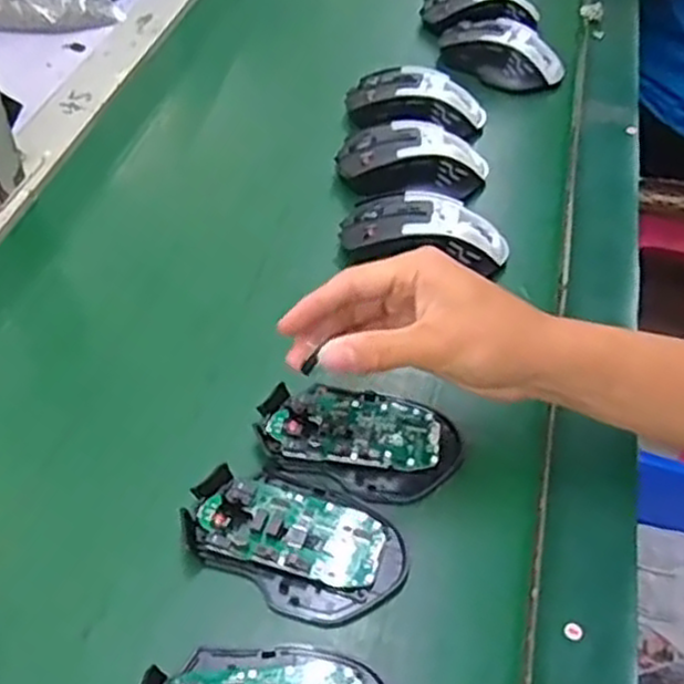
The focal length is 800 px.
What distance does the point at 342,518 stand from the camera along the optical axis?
0.425m

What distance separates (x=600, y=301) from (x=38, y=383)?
42.5 cm

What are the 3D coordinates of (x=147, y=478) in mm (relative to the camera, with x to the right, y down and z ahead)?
(-156, 110, 632)

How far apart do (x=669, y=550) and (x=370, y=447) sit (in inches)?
30.65

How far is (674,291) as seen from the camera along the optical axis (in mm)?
1486

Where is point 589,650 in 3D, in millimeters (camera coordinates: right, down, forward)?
(120, 150, 384)

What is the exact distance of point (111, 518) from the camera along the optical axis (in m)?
0.614

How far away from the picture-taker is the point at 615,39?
0.810m

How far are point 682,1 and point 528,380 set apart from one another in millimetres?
692

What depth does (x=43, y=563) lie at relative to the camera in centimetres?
58.1

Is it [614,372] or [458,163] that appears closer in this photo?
[614,372]

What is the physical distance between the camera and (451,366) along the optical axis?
410mm

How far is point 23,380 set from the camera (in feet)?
2.017

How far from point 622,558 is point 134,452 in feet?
1.251

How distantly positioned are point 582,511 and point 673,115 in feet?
2.362

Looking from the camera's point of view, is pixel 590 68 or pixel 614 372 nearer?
pixel 614 372

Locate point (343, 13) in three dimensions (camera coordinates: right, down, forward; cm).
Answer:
(0.1, -42.7, 106.8)

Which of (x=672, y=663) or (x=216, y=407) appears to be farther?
(x=672, y=663)

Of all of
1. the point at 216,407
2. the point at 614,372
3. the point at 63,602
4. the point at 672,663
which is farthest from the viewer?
the point at 672,663

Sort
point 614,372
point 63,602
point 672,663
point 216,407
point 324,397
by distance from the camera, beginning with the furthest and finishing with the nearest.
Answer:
point 672,663, point 216,407, point 63,602, point 324,397, point 614,372

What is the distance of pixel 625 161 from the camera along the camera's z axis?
0.660 metres

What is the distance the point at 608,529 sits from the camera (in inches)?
17.26

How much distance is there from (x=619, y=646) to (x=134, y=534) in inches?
14.82
